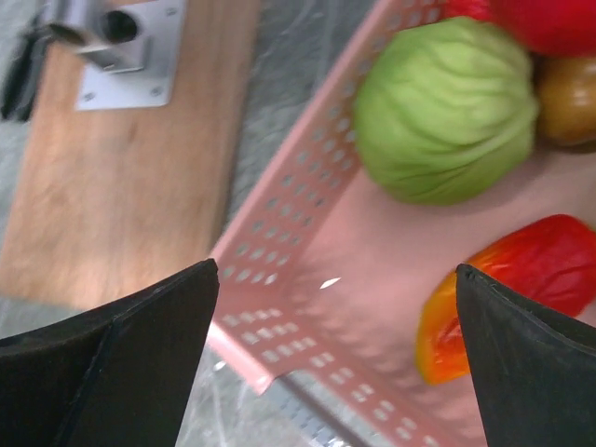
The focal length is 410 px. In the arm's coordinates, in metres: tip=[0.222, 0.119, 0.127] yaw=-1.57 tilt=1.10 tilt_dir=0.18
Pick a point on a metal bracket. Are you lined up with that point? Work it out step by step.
Metal bracket: at (124, 56)
Going straight down, the gripper lands at: (399, 286)
Error right in the image ≈ -0.214 m
Error up in the image ≈ 0.185 m
Image right, in the arm's axes = (cos(yaw), sin(yaw)) = (cos(-1.57), sin(-1.57)) = (0.001, -1.000)
Image up, in the arm's axes = (-sin(yaw), cos(yaw)) = (1.000, 0.001)
Move = error right · image right + error up · image up = -0.214 · (0.001, -1.000) + 0.185 · (1.000, 0.001) = (0.185, 0.214) m
Target = tip + move = (0.222, 0.119) + (0.185, 0.214) = (0.407, 0.333) m
Length of the move = √(0.185² + 0.214²) = 0.283 m
Lined up (within 0.02 m)? 0.283 ≥ 0.02, so no
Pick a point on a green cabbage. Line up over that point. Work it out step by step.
Green cabbage: at (445, 107)
Going straight down, the gripper lands at: (399, 286)
Error right in the image ≈ 0.040 m
Error up in the image ≈ 0.073 m
Image right, in the arm's axes = (cos(yaw), sin(yaw)) = (cos(-1.57), sin(-1.57)) = (0.001, -1.000)
Image up, in the arm's axes = (-sin(yaw), cos(yaw)) = (1.000, 0.001)
Move = error right · image right + error up · image up = 0.040 · (0.001, -1.000) + 0.073 · (1.000, 0.001) = (0.073, -0.040) m
Target = tip + move = (0.222, 0.119) + (0.073, -0.040) = (0.295, 0.079) m
Length of the move = √(0.073² + (-0.040)²) = 0.083 m
Lined up before the move (within 0.02 m)? 0.083 ≥ 0.02, so no
